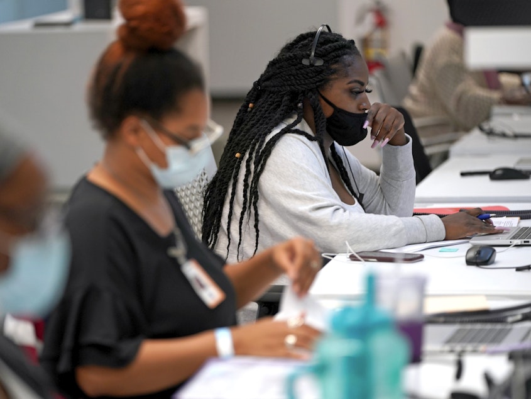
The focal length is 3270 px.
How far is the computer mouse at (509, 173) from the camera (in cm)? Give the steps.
Edges: (489, 173), (530, 173)
Physical size ≈ 9.9 cm
Apparent size = 530 - 489 = 41 px
Depth = focal length * physical size / apparent size = 3270 * 9.9 / 41 = 789.6 cm
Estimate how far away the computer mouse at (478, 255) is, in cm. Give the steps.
Edges: (465, 255), (495, 255)
Physical size ≈ 6.2 cm
Apparent size = 495 - 465 = 30 px
Depth = focal length * physical size / apparent size = 3270 * 6.2 / 30 = 675.8 cm
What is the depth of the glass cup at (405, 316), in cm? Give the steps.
Edges: (416, 274), (411, 362)
Physical size ≈ 16.4 cm
Apparent size = sqrt((416 - 411)^2 + (362 - 274)^2) = 88 px
Depth = focal length * physical size / apparent size = 3270 * 16.4 / 88 = 609.4 cm
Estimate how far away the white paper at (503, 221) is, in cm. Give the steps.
Edges: (490, 219), (520, 220)
Physical size ≈ 6.5 cm
Apparent size = sqrt((520 - 490)^2 + (220 - 219)^2) = 30 px
Depth = focal length * physical size / apparent size = 3270 * 6.5 / 30 = 708.5 cm
